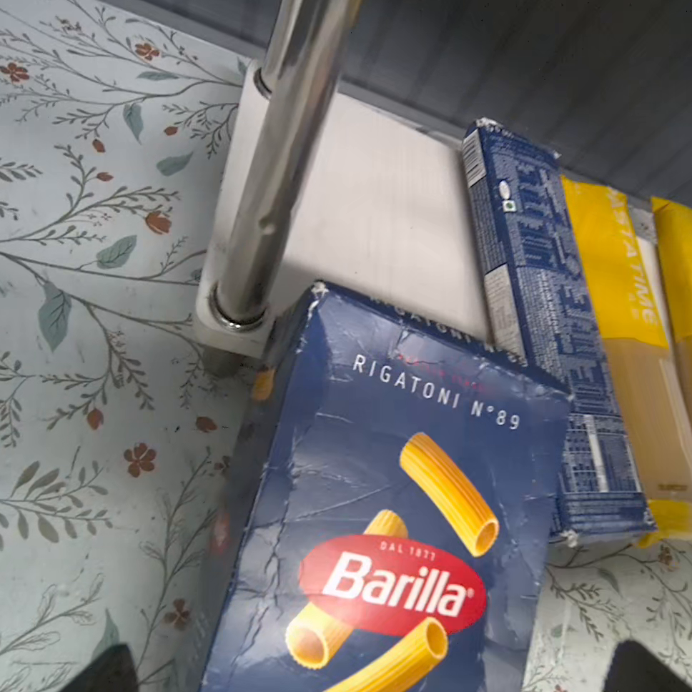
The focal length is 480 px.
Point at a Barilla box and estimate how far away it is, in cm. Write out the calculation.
Position in the image: (545, 330)
Edges: (491, 121), (603, 540)
Size in the image = √((603 − 491)² + (540 − 121)²) = 434 px
True size ≈ 27.5 cm
Distance from the camera = focal length × true size / size in the image = 480 × 27.5 / 434 = 30.4 cm
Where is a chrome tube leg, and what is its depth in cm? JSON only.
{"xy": [288, 149], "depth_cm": 16.5}
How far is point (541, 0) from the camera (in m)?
0.427
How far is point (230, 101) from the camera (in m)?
0.379
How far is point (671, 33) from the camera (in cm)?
45.9
